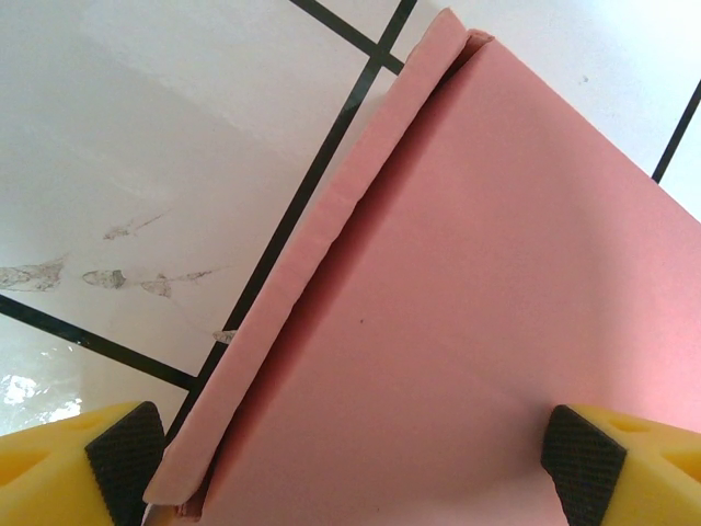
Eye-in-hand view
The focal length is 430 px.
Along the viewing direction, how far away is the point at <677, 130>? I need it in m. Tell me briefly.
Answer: Estimated at 0.144 m.
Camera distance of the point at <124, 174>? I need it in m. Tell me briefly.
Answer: About 0.103 m.
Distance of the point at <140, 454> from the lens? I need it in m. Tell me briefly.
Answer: Close to 0.087 m.
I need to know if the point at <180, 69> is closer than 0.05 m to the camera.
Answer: Nope.
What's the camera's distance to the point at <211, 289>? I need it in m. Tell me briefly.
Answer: Around 0.111 m.
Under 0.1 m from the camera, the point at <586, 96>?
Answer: Nope.
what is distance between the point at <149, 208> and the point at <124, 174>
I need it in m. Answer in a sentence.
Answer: It comes to 0.010 m.
